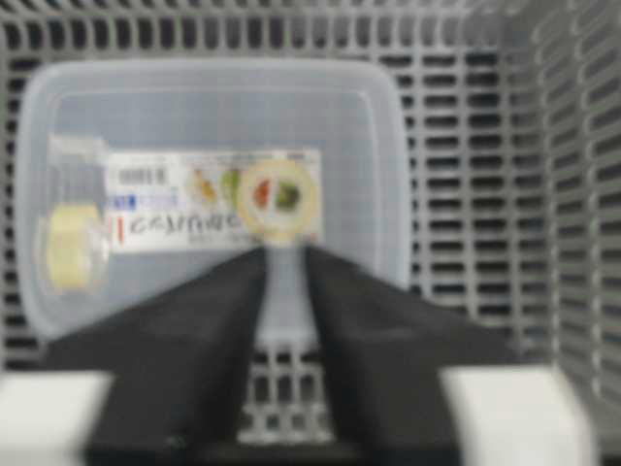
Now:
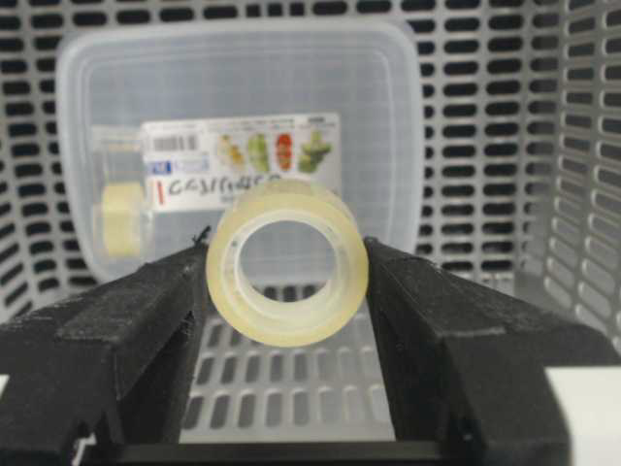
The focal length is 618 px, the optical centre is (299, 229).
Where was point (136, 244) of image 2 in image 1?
[87, 272]
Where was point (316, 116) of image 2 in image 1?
[296, 153]
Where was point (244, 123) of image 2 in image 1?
[219, 158]
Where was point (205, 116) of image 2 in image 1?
[177, 148]
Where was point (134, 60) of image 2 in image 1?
[108, 91]
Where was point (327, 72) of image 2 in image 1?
[307, 108]
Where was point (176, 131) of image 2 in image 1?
[144, 163]
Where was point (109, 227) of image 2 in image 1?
[56, 247]
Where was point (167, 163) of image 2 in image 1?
[131, 197]
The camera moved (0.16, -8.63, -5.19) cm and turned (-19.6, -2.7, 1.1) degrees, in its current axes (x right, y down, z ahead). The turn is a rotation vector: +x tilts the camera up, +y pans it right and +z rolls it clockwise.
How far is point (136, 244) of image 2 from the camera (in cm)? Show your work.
Match in image 1: (87, 272)
Lens distortion: small
Without the rotation = (87, 272) rotated by (19.6, 2.7, -1.1) degrees = (111, 61)
Disparity in y = 61 − 244 = -183 px
Pixels from centre = 61 − 229 = -168 px
Depth = (focal length × move down − pixels from centre × move ahead) ÷ disparity = (618 × (-8.63) − (-168) × (-5.19)) ÷ (-183) = (-5333.34 − 871.92) ÷ (-183) = -6205.26 ÷ (-183) = 33.9 cm
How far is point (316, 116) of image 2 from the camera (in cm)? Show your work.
Match in image 1: (296, 153)
Lens distortion: small
Without the rotation = (296, 153) rotated by (19.6, 2.7, -1.1) degrees = (323, -81)
Disparity in y = -81 − 116 = -197 px
Pixels from centre = -81 − 229 = -310 px
Depth = (focal length × move down − pixels from centre × move ahead) ÷ disparity = (618 × (-8.63) − (-310) × (-5.19)) ÷ (-197) = (-5333.34 − 1608.9) ÷ (-197) = -6942.24 ÷ (-197) = 35.2 cm
